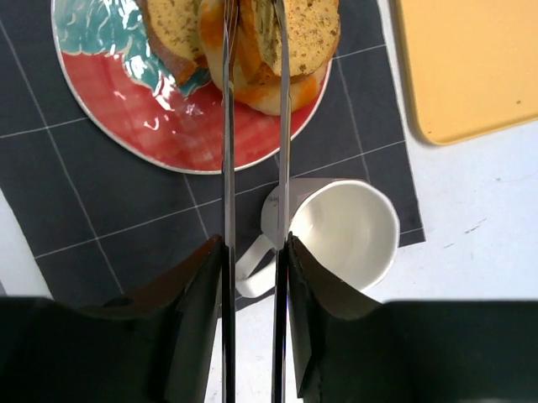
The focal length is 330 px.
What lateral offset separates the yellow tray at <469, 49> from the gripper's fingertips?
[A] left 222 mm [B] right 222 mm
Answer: [B]
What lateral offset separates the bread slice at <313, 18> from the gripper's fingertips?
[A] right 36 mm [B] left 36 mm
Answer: [A]
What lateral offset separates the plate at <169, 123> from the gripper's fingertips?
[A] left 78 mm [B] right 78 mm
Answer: [A]
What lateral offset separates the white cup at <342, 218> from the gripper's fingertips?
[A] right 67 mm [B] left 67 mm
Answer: [A]
